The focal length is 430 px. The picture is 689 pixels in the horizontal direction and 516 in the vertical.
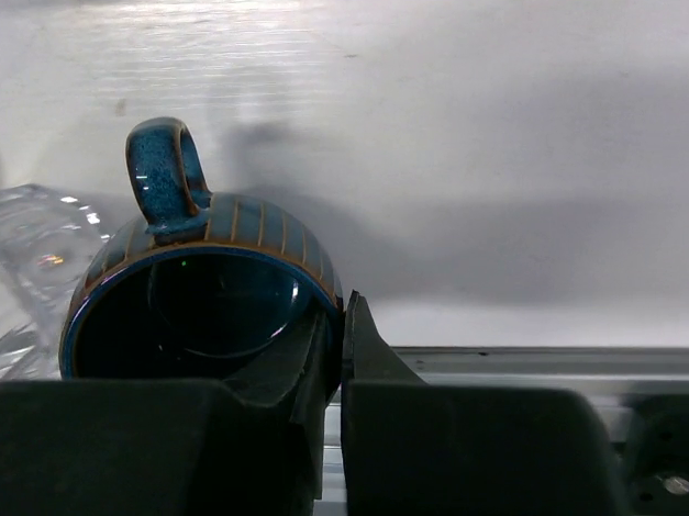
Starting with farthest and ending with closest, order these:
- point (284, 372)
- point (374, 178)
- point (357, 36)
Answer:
point (374, 178) > point (357, 36) > point (284, 372)

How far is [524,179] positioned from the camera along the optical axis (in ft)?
0.52

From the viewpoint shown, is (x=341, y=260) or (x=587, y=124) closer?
(x=587, y=124)

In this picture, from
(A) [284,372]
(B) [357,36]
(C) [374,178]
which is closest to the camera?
(A) [284,372]

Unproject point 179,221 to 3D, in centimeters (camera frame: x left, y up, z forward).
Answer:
(4.4, 1.0, 11.7)

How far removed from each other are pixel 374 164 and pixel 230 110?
5.7cm

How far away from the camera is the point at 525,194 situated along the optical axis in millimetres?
162

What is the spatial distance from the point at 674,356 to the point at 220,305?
0.19 metres

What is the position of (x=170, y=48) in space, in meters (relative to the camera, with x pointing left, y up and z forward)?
(0.062, 0.075, 0.154)

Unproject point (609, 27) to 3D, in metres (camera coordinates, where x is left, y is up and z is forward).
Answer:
(-0.086, 0.074, 0.136)

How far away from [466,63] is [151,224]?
11.3 centimetres

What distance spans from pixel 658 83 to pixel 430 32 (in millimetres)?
79

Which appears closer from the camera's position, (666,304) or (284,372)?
(284,372)

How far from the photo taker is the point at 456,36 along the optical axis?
14.2 cm

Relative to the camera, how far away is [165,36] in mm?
153

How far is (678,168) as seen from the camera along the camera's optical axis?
0.15 m

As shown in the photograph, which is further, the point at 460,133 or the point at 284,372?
the point at 460,133

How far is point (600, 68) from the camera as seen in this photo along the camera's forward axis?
0.14 m

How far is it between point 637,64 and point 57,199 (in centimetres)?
22.8

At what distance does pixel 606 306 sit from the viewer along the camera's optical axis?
0.18 m

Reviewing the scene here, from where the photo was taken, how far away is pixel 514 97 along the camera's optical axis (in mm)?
148

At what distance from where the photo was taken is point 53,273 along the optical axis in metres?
0.20
